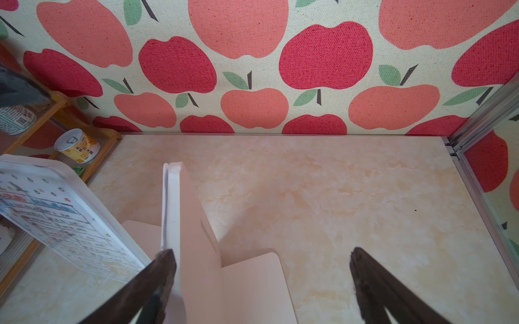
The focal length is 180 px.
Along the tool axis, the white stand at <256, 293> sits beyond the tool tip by 5.2 in.
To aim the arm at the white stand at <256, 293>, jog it 0.4 in left and 10.8 in down.
